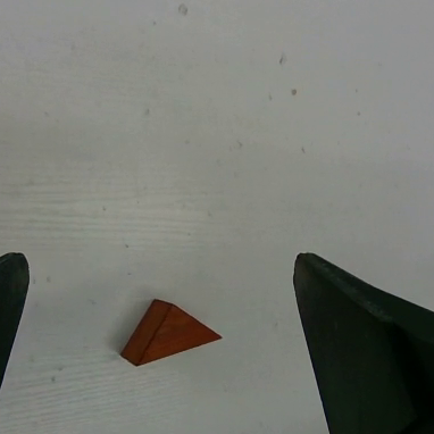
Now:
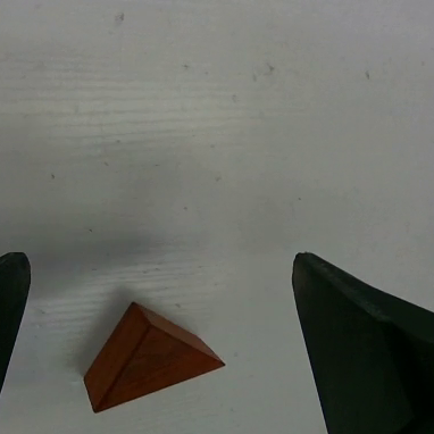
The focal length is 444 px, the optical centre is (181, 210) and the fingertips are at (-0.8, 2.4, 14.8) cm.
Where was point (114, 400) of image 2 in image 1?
[149, 357]
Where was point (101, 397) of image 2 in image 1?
[140, 354]
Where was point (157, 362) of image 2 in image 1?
[178, 331]
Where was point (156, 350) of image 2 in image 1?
[177, 321]
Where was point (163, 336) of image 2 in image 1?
[181, 313]
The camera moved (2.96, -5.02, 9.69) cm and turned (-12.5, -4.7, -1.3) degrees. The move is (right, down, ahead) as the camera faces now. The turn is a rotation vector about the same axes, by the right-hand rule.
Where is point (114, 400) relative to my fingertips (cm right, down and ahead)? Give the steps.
Same point in image 1: (149, 357)
Lens distortion: small
With the camera's turn undone = (149, 357) rotated by (12.5, 4.7, 1.3) degrees = (184, 255)
Parallax in y = 255 - 400 = -145 px
Pixels from centre = 255 - 210 = 45 px
Depth = (focal length * move down - pixels from centre * move ahead) / parallax = (444 * (-5.02) - 45 * 9.69) / (-145) = (-2228.88 - 436.05) / (-145) = -2664.93 / (-145) = 18.4 cm
Right of the camera = (x - centre x) * depth / focal length = (114 - 181) * 18.4 / 444 = -2.8 cm
Down from the camera = (y - centre y) * depth / focal length = (400 - 210) * 18.4 / 444 = 7.9 cm
Offset = (right, down, depth) - fingertips = (-2.8, 7.9, 18.4) - (-0.8, 2.4, 14.8) = (-2.0, 5.5, 3.6) cm
Would the fingertips close on that exact spot? no
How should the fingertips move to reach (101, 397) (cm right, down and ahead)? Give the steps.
Same point in image 1: (140, 354)
Lens distortion: small
With the camera's turn undone = (140, 354) rotated by (12.5, 4.7, 1.3) degrees = (176, 252)
Parallax in y = 252 - 397 = -145 px
Pixels from centre = 252 - 210 = 42 px
Depth = (focal length * move down - pixels from centre * move ahead) / parallax = (444 * (-5.02) - 42 * 9.69) / (-145) = (-2228.88 - 406.98) / (-145) = -2635.86 / (-145) = 18.2 cm
Right of the camera = (x - centre x) * depth / focal length = (101 - 181) * 18.2 / 444 = -3.3 cm
Down from the camera = (y - centre y) * depth / focal length = (397 - 210) * 18.2 / 444 = 7.7 cm
Offset = (right, down, depth) - fingertips = (-3.3, 7.7, 18.2) - (-0.8, 2.4, 14.8) = (-2.5, 5.3, 3.4) cm
Would the fingertips close on that exact spot? no
